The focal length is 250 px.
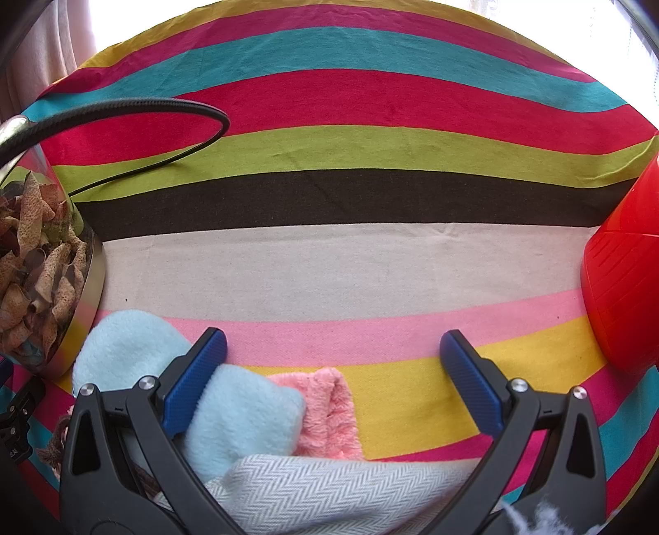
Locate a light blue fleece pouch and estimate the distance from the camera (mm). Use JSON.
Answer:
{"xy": [231, 408], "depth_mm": 81}

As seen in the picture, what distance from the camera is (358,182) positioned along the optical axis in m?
0.16

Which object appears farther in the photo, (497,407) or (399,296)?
(399,296)

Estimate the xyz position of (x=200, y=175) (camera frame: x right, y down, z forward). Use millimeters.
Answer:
(-101, -63, 164)

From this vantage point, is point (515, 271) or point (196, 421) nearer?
point (196, 421)

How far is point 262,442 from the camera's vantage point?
75mm

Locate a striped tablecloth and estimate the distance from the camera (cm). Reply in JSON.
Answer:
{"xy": [350, 255], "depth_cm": 13.7}

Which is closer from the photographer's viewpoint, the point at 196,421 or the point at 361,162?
the point at 196,421

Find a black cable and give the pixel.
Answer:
[164,105]

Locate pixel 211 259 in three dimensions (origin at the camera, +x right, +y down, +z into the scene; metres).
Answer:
(-0.072, 0.001, 0.137)

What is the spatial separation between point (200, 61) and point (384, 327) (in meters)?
0.32

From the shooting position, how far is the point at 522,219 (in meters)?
0.15

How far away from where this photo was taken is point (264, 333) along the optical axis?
0.12m

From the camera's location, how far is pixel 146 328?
0.328ft

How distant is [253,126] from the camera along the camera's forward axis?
0.18 meters

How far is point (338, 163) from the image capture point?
16.5 centimetres

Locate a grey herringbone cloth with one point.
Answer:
(330, 494)

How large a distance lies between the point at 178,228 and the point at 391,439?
0.18m

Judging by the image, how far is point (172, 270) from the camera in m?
0.13

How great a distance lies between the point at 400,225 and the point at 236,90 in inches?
7.68

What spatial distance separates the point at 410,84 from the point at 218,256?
223 mm
